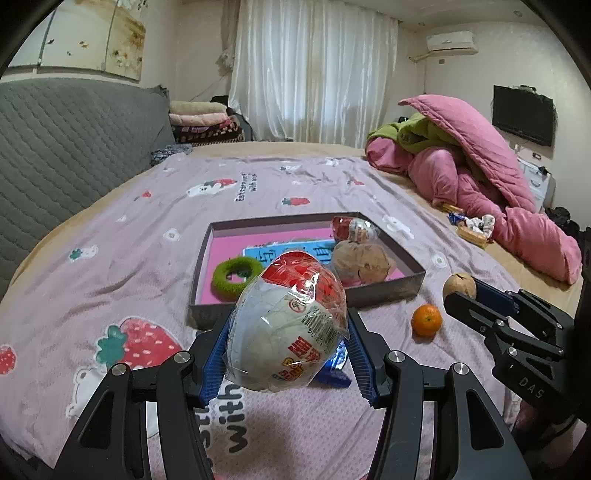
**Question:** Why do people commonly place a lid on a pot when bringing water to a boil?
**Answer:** A lid traps heat and helps the water boil sooner.

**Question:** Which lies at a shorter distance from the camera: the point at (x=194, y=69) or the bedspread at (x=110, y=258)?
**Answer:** the bedspread at (x=110, y=258)

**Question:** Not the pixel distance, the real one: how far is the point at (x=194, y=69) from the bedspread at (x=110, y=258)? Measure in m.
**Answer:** 2.853 metres

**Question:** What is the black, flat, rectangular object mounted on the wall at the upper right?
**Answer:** It is a television.

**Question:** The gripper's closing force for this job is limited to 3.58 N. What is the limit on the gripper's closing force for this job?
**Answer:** 3.58 N

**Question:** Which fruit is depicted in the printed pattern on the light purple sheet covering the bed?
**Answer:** The sheet is printed with strawberries.

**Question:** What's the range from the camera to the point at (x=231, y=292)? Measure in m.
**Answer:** 0.262 metres

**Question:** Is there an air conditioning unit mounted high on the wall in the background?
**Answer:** Yes, there is.

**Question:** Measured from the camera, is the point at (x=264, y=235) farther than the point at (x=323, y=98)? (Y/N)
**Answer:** N

